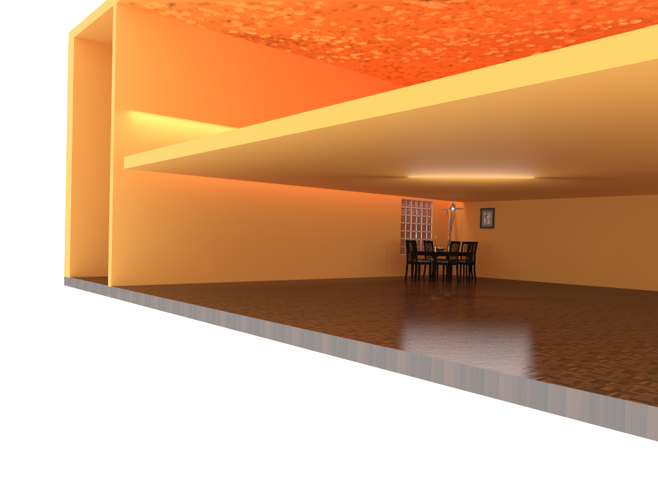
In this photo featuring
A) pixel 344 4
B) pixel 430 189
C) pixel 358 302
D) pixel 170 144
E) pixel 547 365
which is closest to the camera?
pixel 547 365

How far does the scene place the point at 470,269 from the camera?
11928mm

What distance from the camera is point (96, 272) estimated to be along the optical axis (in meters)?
10.3

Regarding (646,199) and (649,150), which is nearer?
(649,150)

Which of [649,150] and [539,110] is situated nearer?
[539,110]

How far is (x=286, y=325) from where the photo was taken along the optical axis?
16.9ft

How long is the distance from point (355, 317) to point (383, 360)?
1551mm

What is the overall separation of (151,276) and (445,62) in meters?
6.65

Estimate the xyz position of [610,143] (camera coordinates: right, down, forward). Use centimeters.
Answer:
(255, -94, 516)

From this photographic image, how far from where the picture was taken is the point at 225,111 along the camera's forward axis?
9655 millimetres

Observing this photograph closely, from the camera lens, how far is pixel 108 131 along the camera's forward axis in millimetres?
10380

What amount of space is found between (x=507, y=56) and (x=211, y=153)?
657 centimetres

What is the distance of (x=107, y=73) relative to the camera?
33.9 feet

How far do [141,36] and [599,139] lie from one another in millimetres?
6778

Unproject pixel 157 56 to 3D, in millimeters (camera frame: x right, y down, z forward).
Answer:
(-2663, -2952, 8860)

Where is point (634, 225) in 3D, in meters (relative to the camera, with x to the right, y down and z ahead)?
(5.60, -0.39, 10.45)

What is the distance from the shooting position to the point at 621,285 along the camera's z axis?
10606 mm

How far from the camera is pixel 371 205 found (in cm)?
1197

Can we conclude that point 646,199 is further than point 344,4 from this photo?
Yes

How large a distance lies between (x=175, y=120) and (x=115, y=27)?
61.3 inches

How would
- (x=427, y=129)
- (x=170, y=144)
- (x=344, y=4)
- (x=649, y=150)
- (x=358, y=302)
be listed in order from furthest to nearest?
(x=170, y=144)
(x=344, y=4)
(x=358, y=302)
(x=649, y=150)
(x=427, y=129)

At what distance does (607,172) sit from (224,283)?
589cm

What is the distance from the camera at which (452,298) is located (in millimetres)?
7971
